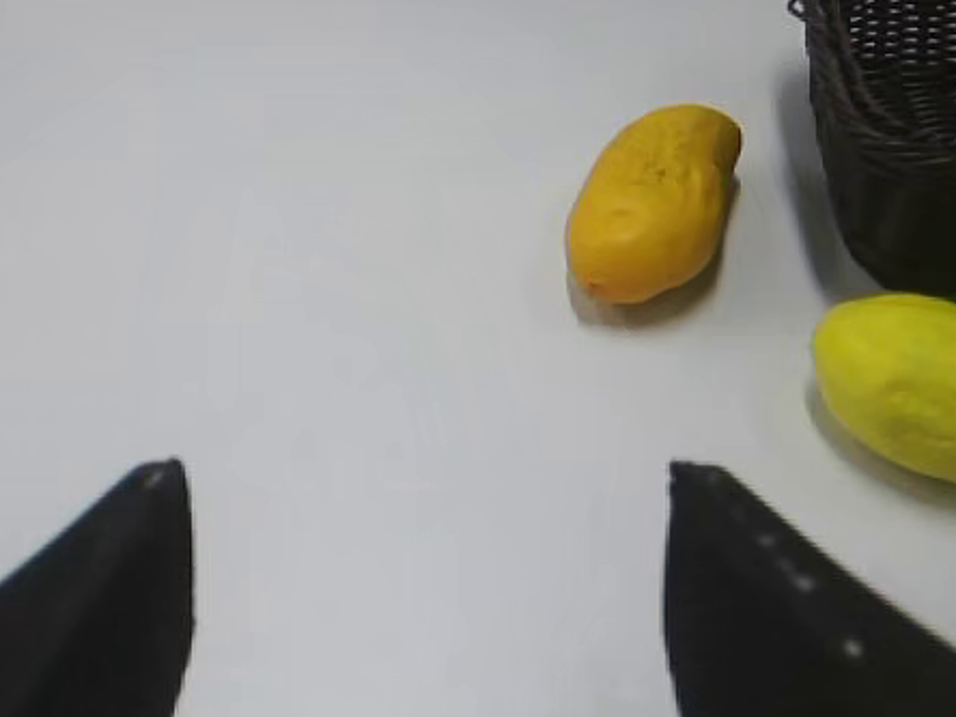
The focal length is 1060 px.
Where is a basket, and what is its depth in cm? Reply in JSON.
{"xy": [952, 95], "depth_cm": 55.8}
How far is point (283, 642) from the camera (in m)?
0.372
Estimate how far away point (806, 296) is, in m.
0.472
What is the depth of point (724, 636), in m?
0.099
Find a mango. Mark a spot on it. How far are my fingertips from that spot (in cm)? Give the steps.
Where the fingertips would meet: at (422, 532), depth: about 12.0 cm
Mango: at (655, 199), depth: about 44.6 cm
Forward = object depth - fingertip depth = 44.6 - 12.0 = 32.6 cm
Right of the fingertips: about 10.4 cm
Down from the fingertips: about -5.5 cm
Distance = sqrt(forward^2 + right^2 + down^2) = sqrt(32.6^2 + 10.4^2 + (-5.5)^2) = 34.7 cm
